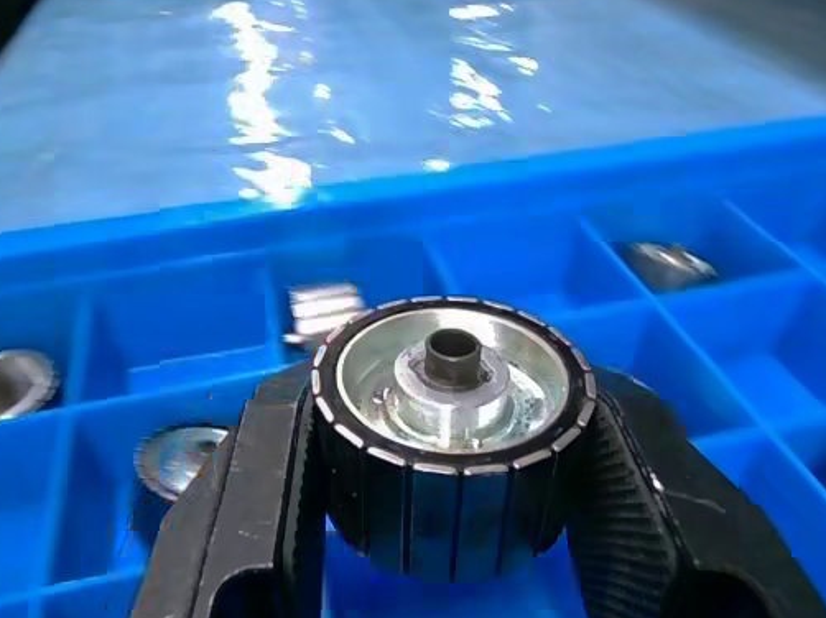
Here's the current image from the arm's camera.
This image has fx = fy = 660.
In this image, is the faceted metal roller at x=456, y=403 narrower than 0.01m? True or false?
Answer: false
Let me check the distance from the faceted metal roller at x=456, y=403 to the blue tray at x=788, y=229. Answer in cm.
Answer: That's roughly 21.0cm.
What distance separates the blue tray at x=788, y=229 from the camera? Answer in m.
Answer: 0.228m or so.
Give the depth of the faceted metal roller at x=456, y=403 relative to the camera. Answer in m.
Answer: Maybe 0.078m.
